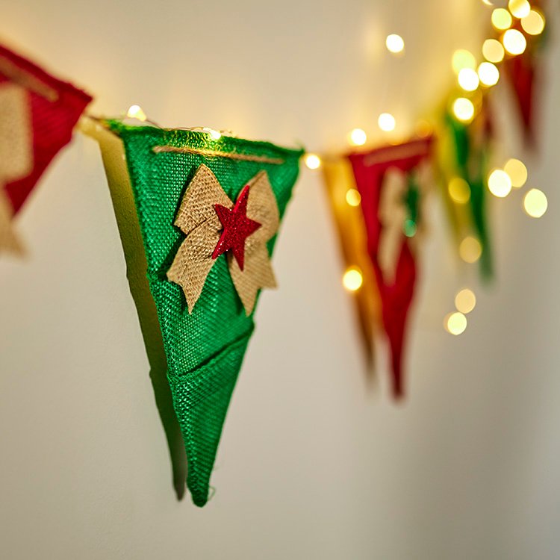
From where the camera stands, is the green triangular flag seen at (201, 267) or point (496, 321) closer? green triangular flag seen at (201, 267)
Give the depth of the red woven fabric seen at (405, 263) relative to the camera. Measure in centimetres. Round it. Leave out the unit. 69
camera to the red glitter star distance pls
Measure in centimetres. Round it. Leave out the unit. 50
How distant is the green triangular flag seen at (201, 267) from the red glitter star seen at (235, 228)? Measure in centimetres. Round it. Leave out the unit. 3
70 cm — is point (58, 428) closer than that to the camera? yes
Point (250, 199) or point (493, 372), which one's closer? point (250, 199)
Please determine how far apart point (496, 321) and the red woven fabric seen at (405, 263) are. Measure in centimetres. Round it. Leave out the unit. 18
